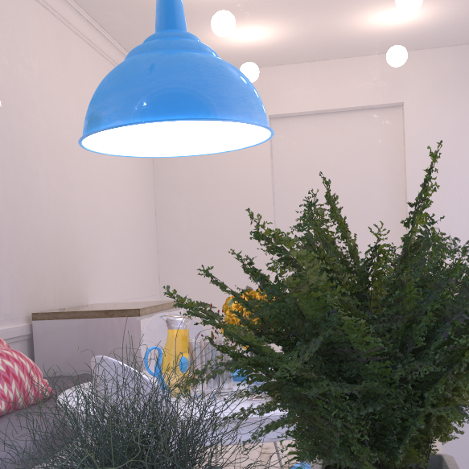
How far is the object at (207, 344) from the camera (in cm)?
246.8
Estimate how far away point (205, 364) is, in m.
2.204
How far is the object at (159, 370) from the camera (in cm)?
248.0
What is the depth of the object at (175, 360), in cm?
230.0
